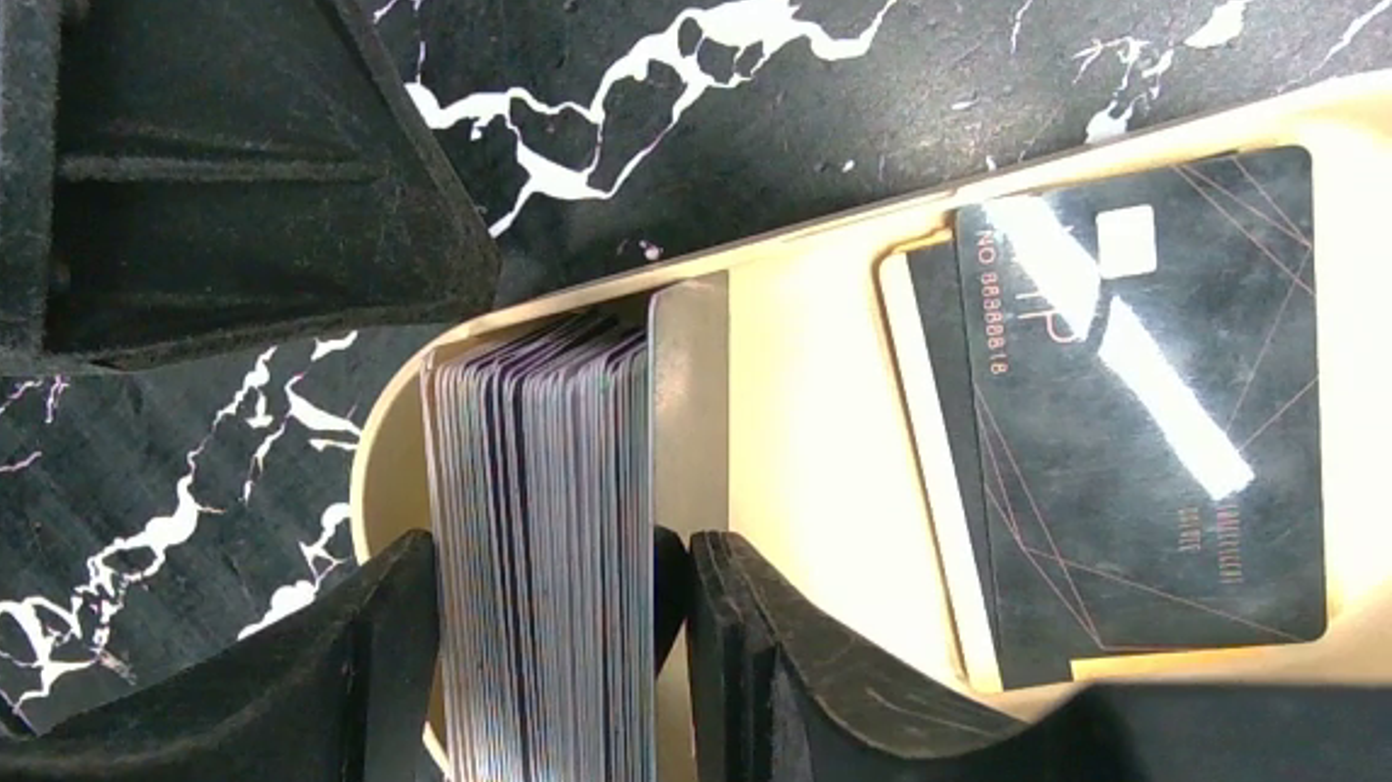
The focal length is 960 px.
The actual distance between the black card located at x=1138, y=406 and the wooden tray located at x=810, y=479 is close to 6 cm.
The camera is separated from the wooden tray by 18 cm.
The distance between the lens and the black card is 16 cm.
